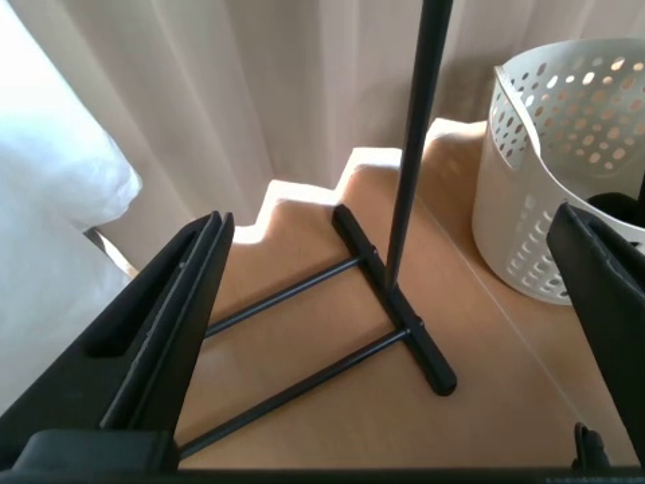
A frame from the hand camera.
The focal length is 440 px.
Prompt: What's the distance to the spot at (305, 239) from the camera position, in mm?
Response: 915 millimetres

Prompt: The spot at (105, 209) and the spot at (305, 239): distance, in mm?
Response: 437 millimetres

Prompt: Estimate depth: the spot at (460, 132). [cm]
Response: 103.3 centimetres

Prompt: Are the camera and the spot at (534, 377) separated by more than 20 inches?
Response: yep

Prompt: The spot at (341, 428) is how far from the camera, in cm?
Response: 72.1 centimetres

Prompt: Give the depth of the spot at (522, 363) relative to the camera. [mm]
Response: 746 millimetres

